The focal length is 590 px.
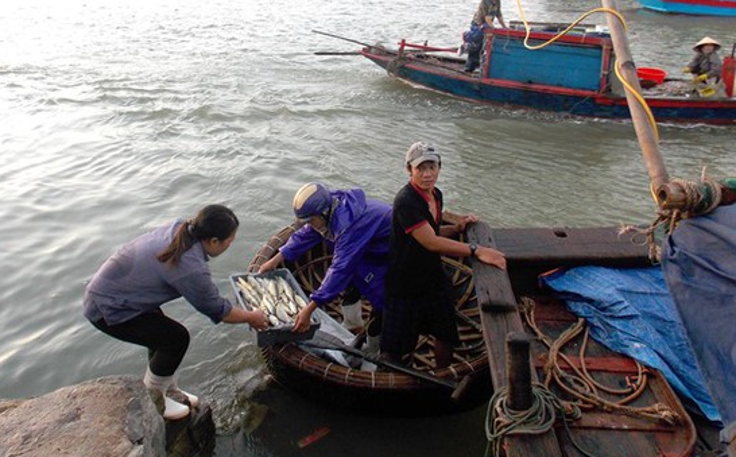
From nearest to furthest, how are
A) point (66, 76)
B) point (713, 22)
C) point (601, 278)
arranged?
point (601, 278), point (66, 76), point (713, 22)

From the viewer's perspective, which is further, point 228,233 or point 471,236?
point 471,236

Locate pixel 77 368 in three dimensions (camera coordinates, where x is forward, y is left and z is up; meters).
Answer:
(5.76, 2.90, -1.40)

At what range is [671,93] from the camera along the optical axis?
12.0m

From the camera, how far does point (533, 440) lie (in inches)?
114

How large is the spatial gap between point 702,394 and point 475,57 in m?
10.8

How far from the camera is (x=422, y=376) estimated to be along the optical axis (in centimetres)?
429

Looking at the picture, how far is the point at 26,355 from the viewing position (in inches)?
232

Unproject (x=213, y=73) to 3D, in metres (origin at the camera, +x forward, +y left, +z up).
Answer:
(15.75, 4.13, 4.15)

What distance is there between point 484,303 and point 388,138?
332 inches

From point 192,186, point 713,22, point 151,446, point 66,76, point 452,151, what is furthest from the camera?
point 713,22

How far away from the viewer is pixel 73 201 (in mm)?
8861

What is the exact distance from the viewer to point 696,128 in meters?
11.9

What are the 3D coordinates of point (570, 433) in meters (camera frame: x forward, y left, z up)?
(3.16, -1.09, -1.10)

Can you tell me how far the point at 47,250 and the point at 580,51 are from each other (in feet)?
31.9

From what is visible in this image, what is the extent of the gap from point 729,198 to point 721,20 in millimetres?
25598

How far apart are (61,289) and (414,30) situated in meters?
18.1

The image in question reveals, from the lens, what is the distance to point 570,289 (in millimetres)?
4286

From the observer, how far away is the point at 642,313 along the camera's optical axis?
13.2ft

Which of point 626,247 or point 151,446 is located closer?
point 151,446

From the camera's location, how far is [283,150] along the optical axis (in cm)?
1120

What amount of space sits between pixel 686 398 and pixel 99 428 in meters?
3.51

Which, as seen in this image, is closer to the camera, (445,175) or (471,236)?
(471,236)
